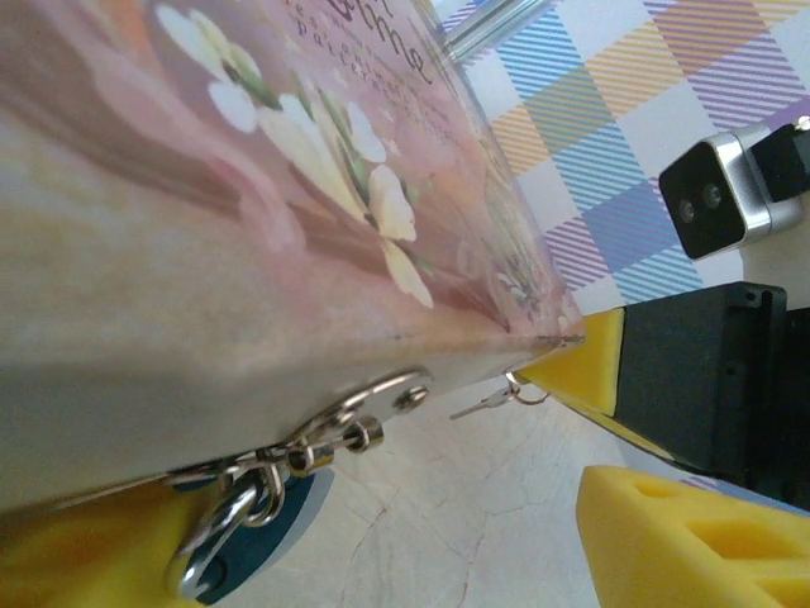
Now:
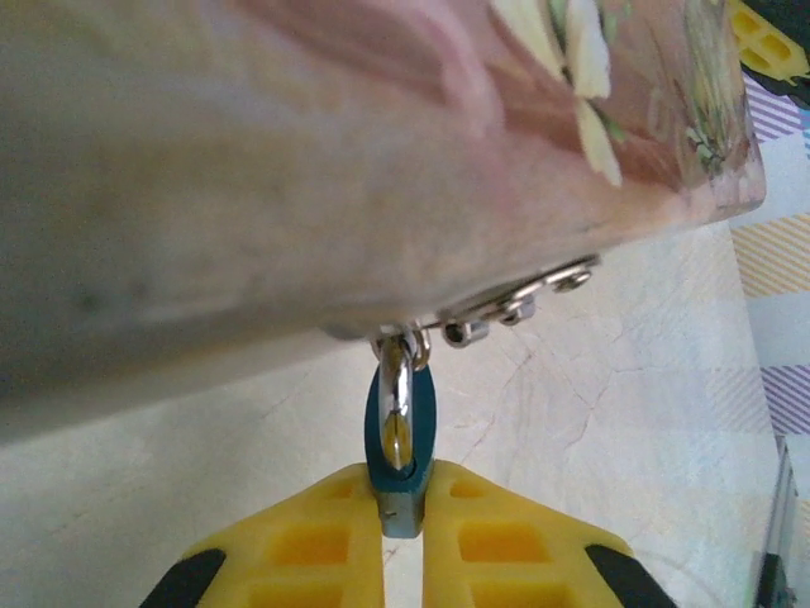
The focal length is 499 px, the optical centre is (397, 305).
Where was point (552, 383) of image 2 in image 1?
[417, 539]
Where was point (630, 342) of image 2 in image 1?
[502, 480]
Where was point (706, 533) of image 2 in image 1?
out of view
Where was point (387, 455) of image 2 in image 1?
moved
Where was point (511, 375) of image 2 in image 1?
[363, 536]
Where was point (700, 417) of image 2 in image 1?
hidden
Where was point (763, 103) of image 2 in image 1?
[577, 255]
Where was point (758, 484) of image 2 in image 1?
out of view
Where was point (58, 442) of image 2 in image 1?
out of view
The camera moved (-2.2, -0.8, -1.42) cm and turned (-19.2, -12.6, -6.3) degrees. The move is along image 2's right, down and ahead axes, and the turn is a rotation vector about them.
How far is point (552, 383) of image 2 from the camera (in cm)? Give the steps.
Same point in image 1: (417, 539)
Lens distortion: small
With the camera's turn undone = (417, 539) rotated by (19.2, 12.6, 6.3) degrees = (508, 367)
Parallax in x = 508 - 552 = -44 px
Pixels from centre = 508 - 397 = 111 px
Depth = (focal length * move right - pixels from centre * move ahead) / parallax = (499 * (-2.2) - 111 * (-1.42)) / (-44) = (-1097.8 - (-157.62)) / (-44) = -940.18 / (-44) = 21.4 cm
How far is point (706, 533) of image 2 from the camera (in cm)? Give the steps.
Same point in image 1: out of view, so can't triangulate
Depth by eye ~ 33.1 cm
